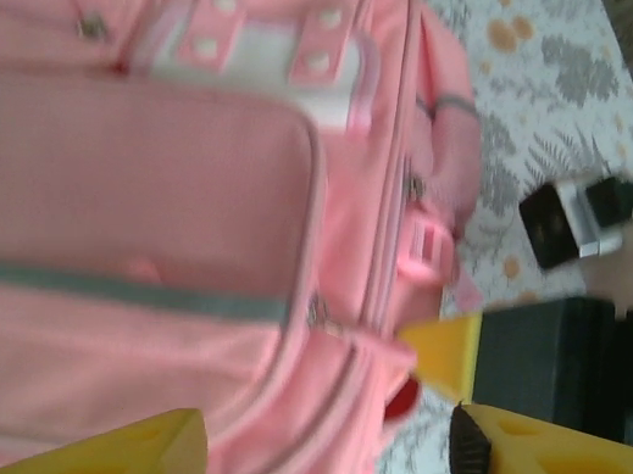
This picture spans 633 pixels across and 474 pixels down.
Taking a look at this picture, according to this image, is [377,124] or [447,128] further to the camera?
[447,128]

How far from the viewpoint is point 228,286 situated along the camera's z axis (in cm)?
17.6

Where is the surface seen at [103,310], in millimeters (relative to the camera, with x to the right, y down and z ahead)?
(-75, 26, 167)

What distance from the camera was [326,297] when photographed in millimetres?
177

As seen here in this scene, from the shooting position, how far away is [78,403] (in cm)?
16.0

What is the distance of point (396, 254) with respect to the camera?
0.669 feet

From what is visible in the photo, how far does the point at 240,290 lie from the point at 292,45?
14.0 centimetres

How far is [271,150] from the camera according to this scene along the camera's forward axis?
0.638ft

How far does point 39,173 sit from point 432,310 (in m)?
0.18

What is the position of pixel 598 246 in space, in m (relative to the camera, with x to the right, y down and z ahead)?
(0.125, 0.004, 0.207)

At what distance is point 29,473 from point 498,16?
0.57 m

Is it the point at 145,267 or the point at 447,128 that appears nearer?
the point at 145,267

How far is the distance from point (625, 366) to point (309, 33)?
210 millimetres

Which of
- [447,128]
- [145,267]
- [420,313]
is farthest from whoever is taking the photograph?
[447,128]

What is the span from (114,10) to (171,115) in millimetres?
98

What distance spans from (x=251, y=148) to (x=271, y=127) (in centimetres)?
1.2

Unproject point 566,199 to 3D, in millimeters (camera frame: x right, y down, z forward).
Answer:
(114, -17, 215)

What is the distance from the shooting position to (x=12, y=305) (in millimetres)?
169

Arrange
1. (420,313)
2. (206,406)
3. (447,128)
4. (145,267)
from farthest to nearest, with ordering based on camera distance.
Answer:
(447,128) > (420,313) > (145,267) > (206,406)

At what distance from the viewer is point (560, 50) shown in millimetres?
545

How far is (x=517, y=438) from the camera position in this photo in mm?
73

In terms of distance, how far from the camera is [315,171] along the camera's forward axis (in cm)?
18.1
